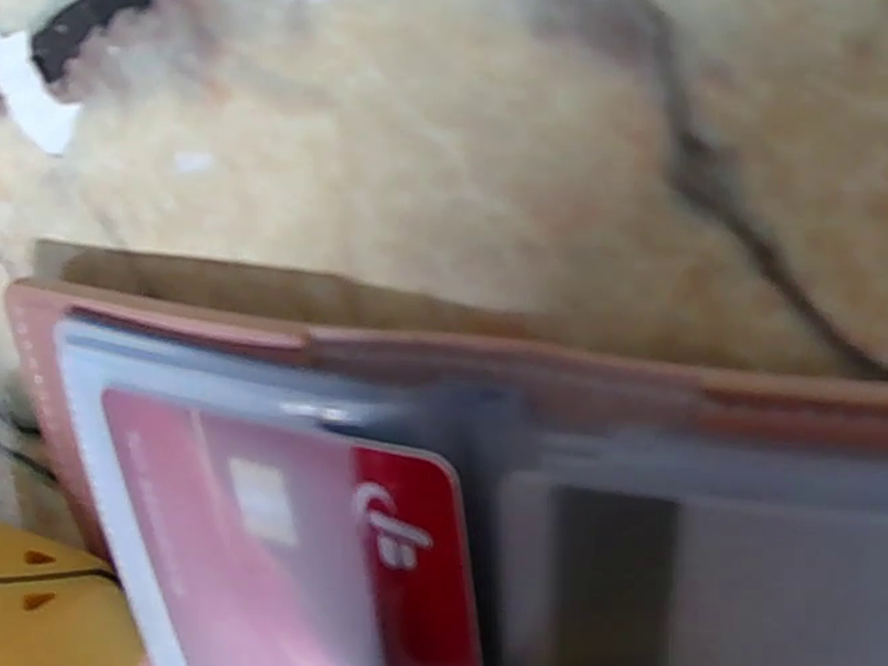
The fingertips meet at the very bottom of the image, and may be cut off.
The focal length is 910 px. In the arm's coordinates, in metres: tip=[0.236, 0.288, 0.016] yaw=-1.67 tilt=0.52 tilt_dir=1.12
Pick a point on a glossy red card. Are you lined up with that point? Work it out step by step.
Glossy red card: at (399, 581)
Going straight down, the gripper lands at: (454, 632)
Offset right in the image ≈ -0.008 m
Offset up in the image ≈ 0.005 m
Image right, in the arm's axes = (cos(yaw), sin(yaw)) = (cos(-1.67), sin(-1.67)) = (-0.099, -0.995)
Image up, in the arm's axes = (-sin(yaw), cos(yaw)) = (0.995, -0.099)
Move = offset right × image right + offset up × image up = -0.008 × (-0.099, -0.995) + 0.005 × (0.995, -0.099) = (0.006, 0.007) m
Goal = tip + move = (0.236, 0.288) + (0.006, 0.007) = (0.242, 0.295) m
Distance to move = √(0.006² + 0.007²) = 0.009 m
Lined up (within 0.02 m)? 0.009 < 0.02, so yes
